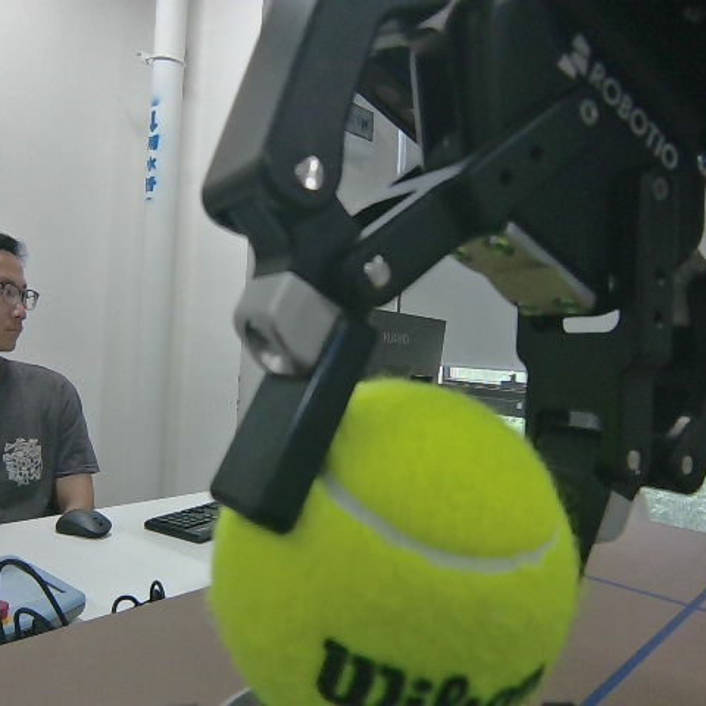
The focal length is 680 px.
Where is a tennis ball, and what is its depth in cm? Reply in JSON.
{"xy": [419, 587], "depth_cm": 10.5}
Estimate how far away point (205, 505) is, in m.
1.453
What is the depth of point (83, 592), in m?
0.981
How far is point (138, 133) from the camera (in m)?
2.614
